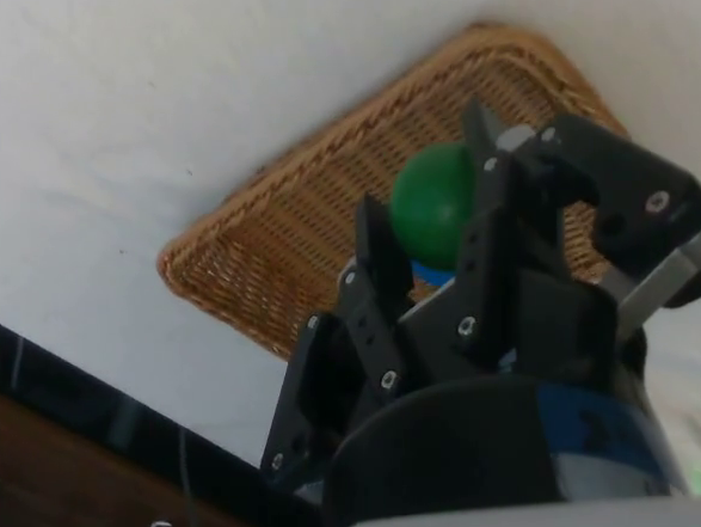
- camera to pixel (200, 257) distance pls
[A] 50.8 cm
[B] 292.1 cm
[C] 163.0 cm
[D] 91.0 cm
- A
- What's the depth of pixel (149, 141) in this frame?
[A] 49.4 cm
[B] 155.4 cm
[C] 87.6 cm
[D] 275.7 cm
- A
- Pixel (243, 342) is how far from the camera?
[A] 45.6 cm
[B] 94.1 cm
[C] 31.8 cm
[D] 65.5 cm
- D
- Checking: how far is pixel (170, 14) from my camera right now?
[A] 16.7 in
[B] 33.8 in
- A
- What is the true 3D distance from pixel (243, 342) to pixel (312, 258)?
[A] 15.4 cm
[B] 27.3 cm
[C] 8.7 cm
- A
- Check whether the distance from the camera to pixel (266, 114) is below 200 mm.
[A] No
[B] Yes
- A
